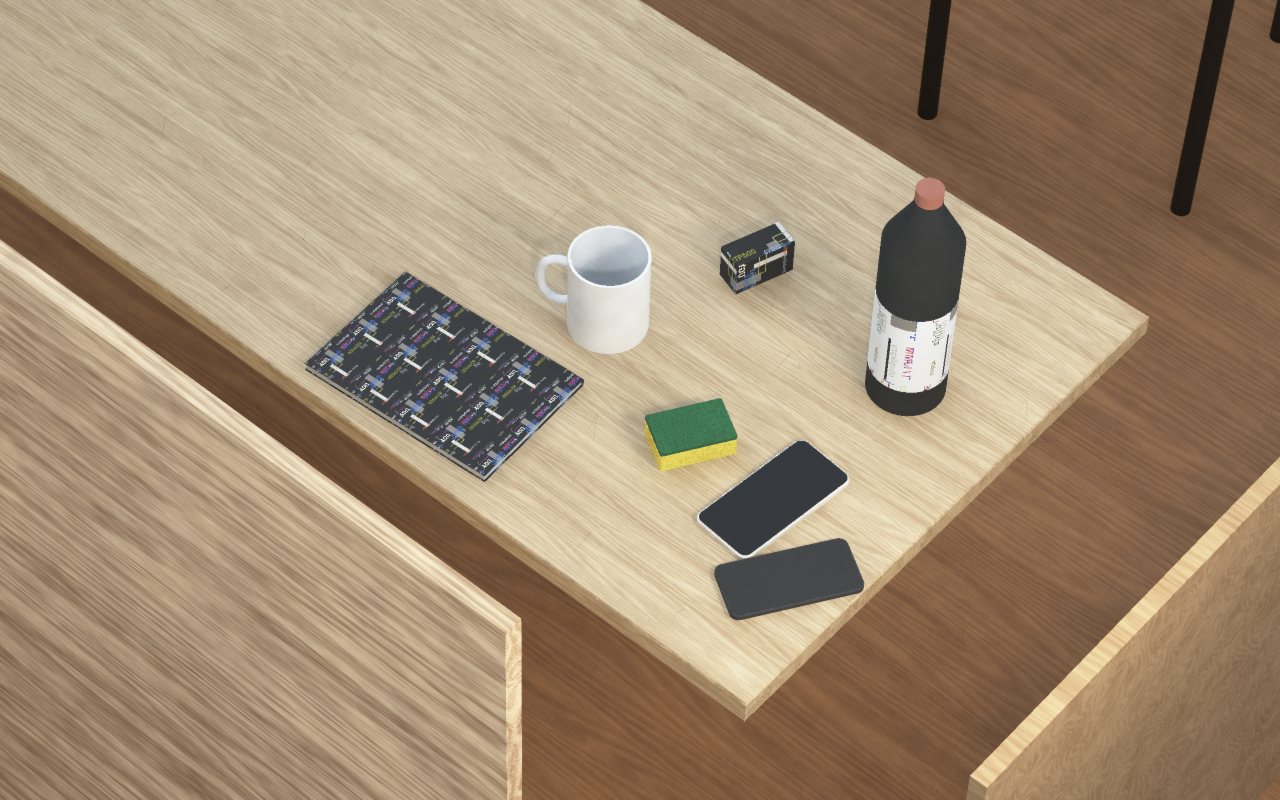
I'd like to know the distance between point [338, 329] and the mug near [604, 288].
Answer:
Measured point to point, point [338, 329] and the mug near [604, 288] are 0.31 m apart.
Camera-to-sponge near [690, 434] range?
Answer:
From the viewpoint of this photo, the sponge near [690, 434] is 3.74 m away.
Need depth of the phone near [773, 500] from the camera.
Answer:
The scene depth at the phone near [773, 500] is 3.72 m.
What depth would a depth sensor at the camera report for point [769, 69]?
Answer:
Point [769, 69] lies at roughly 5.00 m from the camera.
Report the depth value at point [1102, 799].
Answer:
From the lens, point [1102, 799] is about 3.67 m away.
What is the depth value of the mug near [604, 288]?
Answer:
The scene depth at the mug near [604, 288] is 3.77 m.
